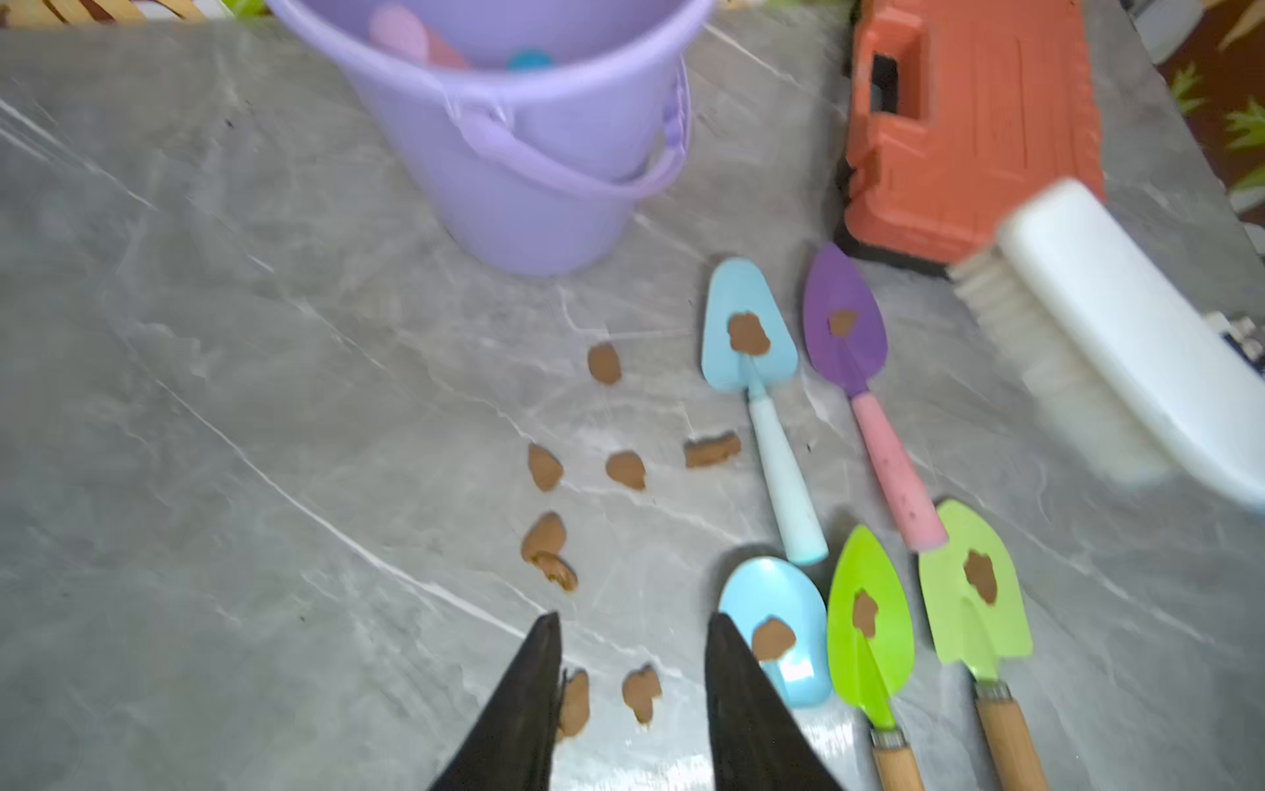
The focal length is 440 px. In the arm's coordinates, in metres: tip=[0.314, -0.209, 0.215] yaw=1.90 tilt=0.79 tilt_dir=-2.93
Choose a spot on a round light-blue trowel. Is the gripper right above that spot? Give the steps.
Round light-blue trowel: pixel (766, 590)
Where the gripper would land: (594, 579)
Gap right in the picture: about 0.110 m
Gap up in the picture: about -0.007 m
Picture right, in the arm's axes = (cos(yaw), sin(yaw)) = (cos(1.90), sin(1.90)) = (-0.323, 0.946)
Picture up, in the arm's axes = (-sin(yaw), cos(yaw)) = (-0.946, -0.323)
Move = gap right * picture right + gap up * picture up = 0.110 * (-0.323, 0.946) + (-0.007) * (-0.946, -0.323) = (-0.029, 0.106) m
Goal = tip + move = (0.314, -0.209) + (-0.029, 0.106) = (0.285, -0.103) m
Distance to move = sqrt((-0.029)^2 + 0.106^2) = 0.110 m
Lined up (within 0.02 m)? 0.110 >= 0.02, so no
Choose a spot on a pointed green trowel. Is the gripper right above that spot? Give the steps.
Pointed green trowel: pixel (873, 665)
Where the gripper would land: (594, 579)
Gap right in the picture: about 0.180 m
Gap up in the picture: about -0.050 m
Picture right, in the arm's axes = (cos(yaw), sin(yaw)) = (cos(1.90), sin(1.90)) = (-0.323, 0.946)
Picture up, in the arm's axes = (-sin(yaw), cos(yaw)) = (-0.946, -0.323)
Move = gap right * picture right + gap up * picture up = 0.180 * (-0.323, 0.946) + (-0.050) * (-0.946, -0.323) = (-0.011, 0.186) m
Goal = tip + move = (0.314, -0.209) + (-0.011, 0.186) = (0.303, -0.023) m
Distance to move = sqrt((-0.011)^2 + 0.186^2) = 0.186 m
Lined up (within 0.02 m)? 0.186 >= 0.02, so no
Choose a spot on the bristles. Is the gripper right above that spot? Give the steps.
Bristles: pixel (1012, 322)
Where the gripper would land: (594, 579)
Gap right in the picture: about 0.120 m
Gap up in the picture: about 0.079 m
Picture right, in the arm's axes = (cos(yaw), sin(yaw)) = (cos(1.90), sin(1.90)) = (-0.323, 0.946)
Picture up, in the arm's axes = (-sin(yaw), cos(yaw)) = (-0.946, -0.323)
Move = gap right * picture right + gap up * picture up = 0.120 * (-0.323, 0.946) + 0.079 * (-0.946, -0.323) = (-0.113, 0.088) m
Goal = tip + move = (0.314, -0.209) + (-0.113, 0.088) = (0.201, -0.121) m
Distance to move = sqrt((-0.113)^2 + 0.088^2) = 0.143 m
Lined up (within 0.02 m)? 0.143 >= 0.02, so no
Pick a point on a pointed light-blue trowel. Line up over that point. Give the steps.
Pointed light-blue trowel: pixel (736, 289)
Where the gripper would land: (594, 579)
Gap right in the picture: about 0.099 m
Gap up in the picture: about 0.189 m
Picture right, in the arm's axes = (cos(yaw), sin(yaw)) = (cos(1.90), sin(1.90)) = (-0.323, 0.946)
Picture up, in the arm's axes = (-sin(yaw), cos(yaw)) = (-0.946, -0.323)
Move = gap right * picture right + gap up * picture up = 0.099 * (-0.323, 0.946) + 0.189 * (-0.946, -0.323) = (-0.211, 0.033) m
Goal = tip + move = (0.314, -0.209) + (-0.211, 0.033) = (0.103, -0.176) m
Distance to move = sqrt((-0.211)^2 + 0.033^2) = 0.214 m
Lined up before moving (within 0.02 m)? 0.214 >= 0.02, so no
